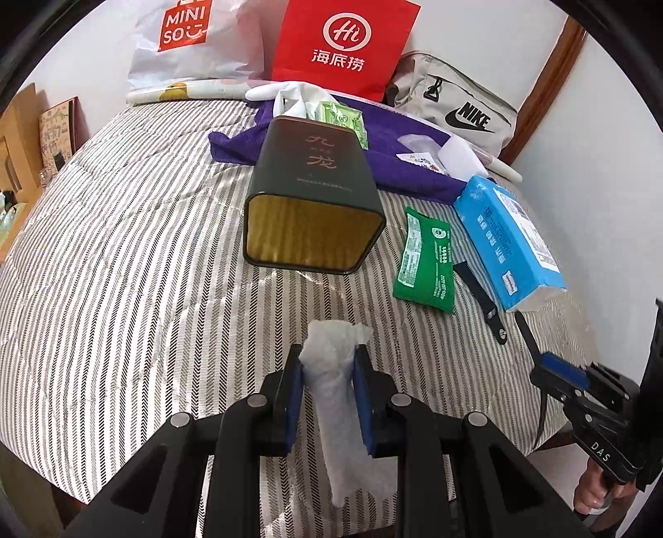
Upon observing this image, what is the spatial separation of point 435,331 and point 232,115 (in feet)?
1.22

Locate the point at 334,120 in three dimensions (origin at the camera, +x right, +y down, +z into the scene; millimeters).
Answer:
(8, -176, 227)

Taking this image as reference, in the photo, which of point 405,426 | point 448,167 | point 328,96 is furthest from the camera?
point 448,167

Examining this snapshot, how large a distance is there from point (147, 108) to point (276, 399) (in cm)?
47.5

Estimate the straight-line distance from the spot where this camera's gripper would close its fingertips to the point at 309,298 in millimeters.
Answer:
48

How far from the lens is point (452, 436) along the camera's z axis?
6.1 centimetres

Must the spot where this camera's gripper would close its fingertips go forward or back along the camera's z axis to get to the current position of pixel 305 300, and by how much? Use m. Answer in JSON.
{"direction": "forward", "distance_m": 0.036}

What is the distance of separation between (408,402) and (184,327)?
12.8 cm

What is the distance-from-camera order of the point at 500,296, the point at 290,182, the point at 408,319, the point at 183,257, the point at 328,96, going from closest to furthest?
the point at 290,182 → the point at 183,257 → the point at 408,319 → the point at 500,296 → the point at 328,96

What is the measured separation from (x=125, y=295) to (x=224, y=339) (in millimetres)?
79

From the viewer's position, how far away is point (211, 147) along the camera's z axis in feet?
0.69

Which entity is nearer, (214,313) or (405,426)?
(405,426)

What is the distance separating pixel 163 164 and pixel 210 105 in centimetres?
18.7

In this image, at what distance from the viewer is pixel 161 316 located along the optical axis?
13.3 centimetres

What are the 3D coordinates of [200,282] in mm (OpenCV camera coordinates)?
(-82, -3, 152)

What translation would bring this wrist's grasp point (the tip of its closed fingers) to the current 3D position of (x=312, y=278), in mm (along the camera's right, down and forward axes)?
(-10, -41, 46)

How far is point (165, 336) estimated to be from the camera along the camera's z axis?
12.8cm

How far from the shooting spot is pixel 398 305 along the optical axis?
18.5cm

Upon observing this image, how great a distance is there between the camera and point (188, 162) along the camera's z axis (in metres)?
0.21

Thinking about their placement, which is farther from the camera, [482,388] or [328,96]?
[328,96]

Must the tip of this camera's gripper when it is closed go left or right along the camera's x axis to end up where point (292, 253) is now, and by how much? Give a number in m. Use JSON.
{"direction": "left", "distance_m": 0.022}

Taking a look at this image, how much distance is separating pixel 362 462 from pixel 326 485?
0.05 m

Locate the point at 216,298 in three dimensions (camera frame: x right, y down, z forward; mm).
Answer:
(-70, 7, 149)

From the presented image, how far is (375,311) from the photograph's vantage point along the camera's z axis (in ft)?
0.58

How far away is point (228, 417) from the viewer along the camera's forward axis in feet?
0.21

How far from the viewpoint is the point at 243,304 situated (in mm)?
153

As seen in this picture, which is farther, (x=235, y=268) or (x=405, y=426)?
(x=235, y=268)
